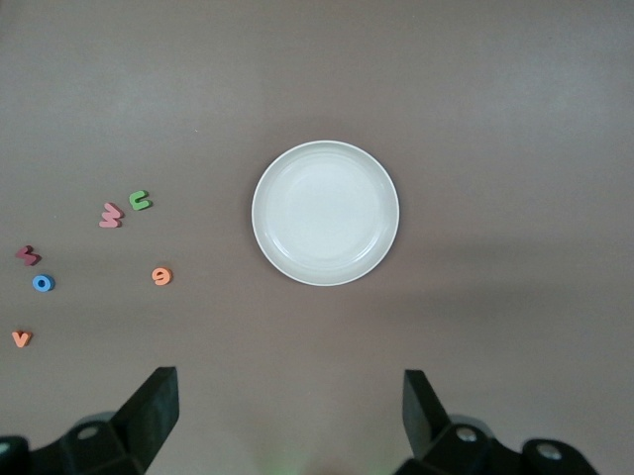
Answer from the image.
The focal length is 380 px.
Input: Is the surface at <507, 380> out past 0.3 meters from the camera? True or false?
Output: true
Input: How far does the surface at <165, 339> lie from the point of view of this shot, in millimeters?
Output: 580 millimeters
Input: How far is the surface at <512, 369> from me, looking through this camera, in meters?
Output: 0.590 meters
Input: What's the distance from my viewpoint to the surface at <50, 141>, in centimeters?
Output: 51.9 centimeters
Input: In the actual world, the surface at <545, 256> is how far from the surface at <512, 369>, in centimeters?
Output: 18.3 centimeters
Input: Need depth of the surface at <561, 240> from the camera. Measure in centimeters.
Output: 54.9 centimeters
